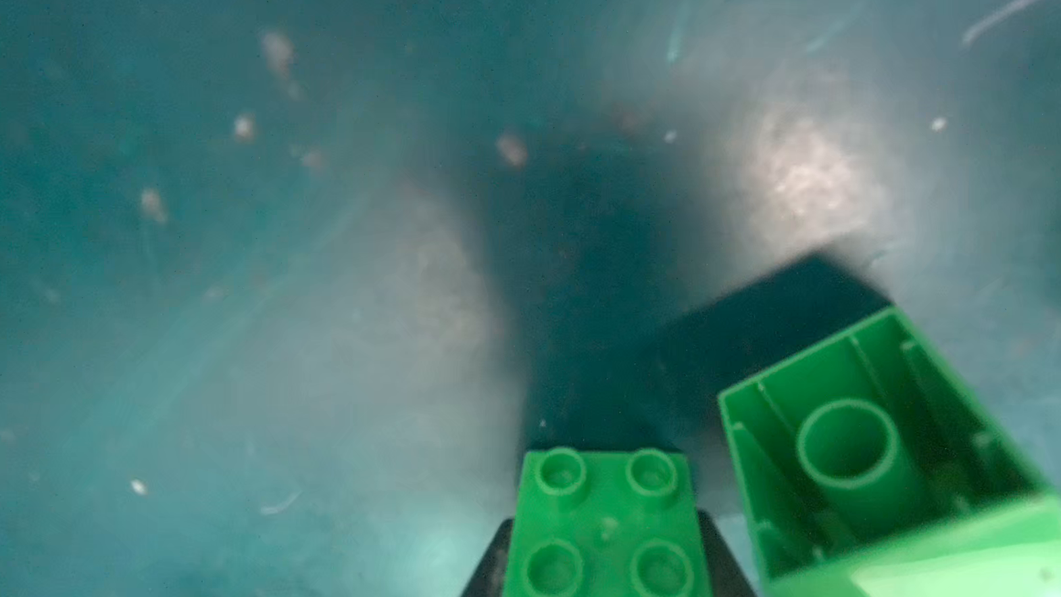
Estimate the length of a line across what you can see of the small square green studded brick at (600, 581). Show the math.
Real span ≈ 3.1 cm
Edges: (504, 581), (708, 583)
Span in the image = √((708 − 504)² + (583 − 581)²) = 204 px
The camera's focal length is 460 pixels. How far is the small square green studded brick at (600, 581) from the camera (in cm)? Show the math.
Distance from the camera = focal length × real span / span in the image = 460 × 3.1 / 204 = 7.0 cm
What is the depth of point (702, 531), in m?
0.085
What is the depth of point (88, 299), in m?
0.079
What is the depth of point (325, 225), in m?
0.070
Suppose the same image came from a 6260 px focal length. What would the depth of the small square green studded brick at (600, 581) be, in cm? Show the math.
Distance from the camera = focal length × real span / span in the image = 6260 × 3.1 / 204 = 95.1 cm
